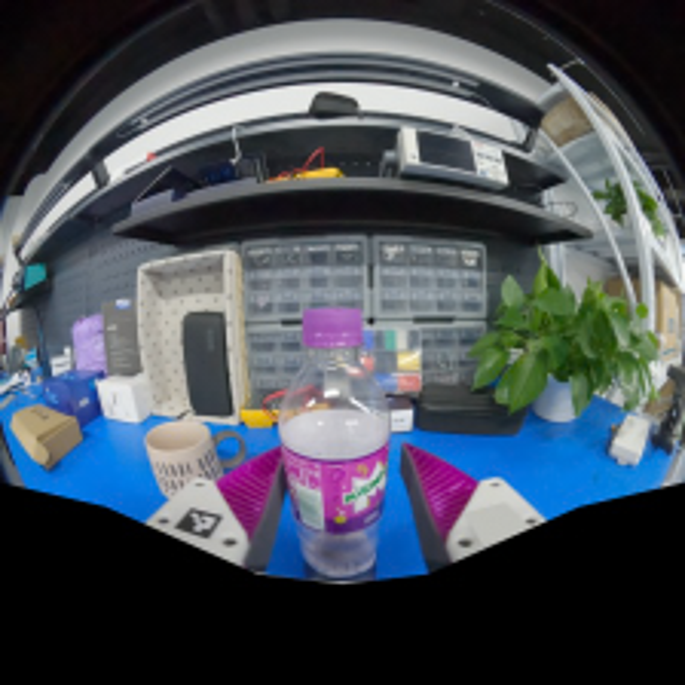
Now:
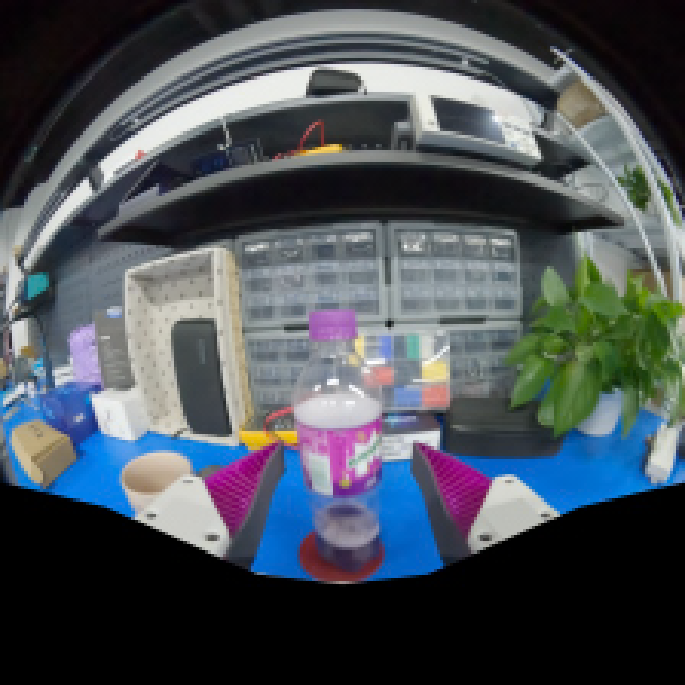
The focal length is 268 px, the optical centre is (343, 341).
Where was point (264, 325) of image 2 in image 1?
[263, 319]
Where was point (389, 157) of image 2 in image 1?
[377, 184]
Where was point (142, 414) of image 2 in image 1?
[147, 398]
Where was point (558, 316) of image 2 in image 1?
[513, 316]
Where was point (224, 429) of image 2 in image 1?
[226, 410]
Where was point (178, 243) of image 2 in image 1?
[183, 242]
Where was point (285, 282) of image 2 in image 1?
[283, 283]
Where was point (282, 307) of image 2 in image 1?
[280, 304]
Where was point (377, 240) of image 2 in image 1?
[363, 250]
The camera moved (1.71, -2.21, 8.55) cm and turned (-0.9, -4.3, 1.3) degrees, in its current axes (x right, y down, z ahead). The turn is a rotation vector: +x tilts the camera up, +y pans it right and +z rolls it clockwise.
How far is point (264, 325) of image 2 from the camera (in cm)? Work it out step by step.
Same point in image 1: (263, 319)
Lens distortion: small
Corrected for the turn = (263, 319) rotated by (0.9, 4.3, -1.3) degrees = (284, 317)
Shift in x = 284 - 264 = 20 px
Pixels from centre = 284 - 343 = -59 px
Depth = (focal length × move right - pixels from centre × move ahead) / shift = (268 × 1.71 - (-59) × 8.55) / 20 = (458.28 - (-504.45)) / 20 = 962.73 / 20 = 48.1 cm
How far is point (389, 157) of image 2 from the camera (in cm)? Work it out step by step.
Same point in image 1: (377, 184)
Lens distortion: too large to triangulate
Depth by eye ≈ 29.7 cm
